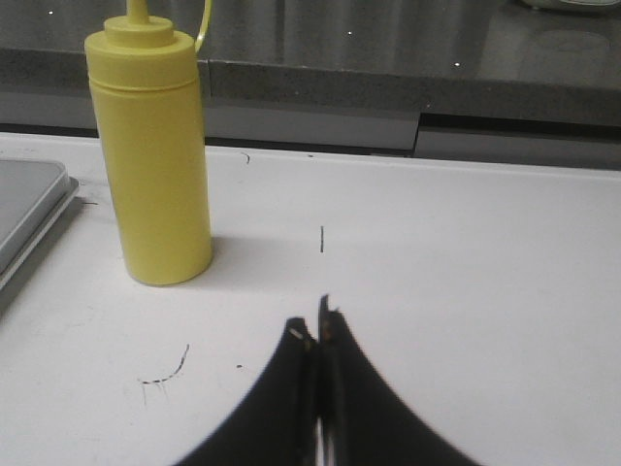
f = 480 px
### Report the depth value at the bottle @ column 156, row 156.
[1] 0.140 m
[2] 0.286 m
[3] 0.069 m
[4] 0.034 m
2

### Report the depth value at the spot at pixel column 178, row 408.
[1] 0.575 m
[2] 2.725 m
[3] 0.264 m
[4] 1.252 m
3

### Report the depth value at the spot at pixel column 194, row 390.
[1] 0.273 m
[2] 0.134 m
1

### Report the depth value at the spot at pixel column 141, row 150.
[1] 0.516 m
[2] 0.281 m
2

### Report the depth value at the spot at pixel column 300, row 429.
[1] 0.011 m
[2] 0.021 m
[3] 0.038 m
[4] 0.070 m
4

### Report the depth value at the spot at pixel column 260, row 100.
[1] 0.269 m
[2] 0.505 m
2

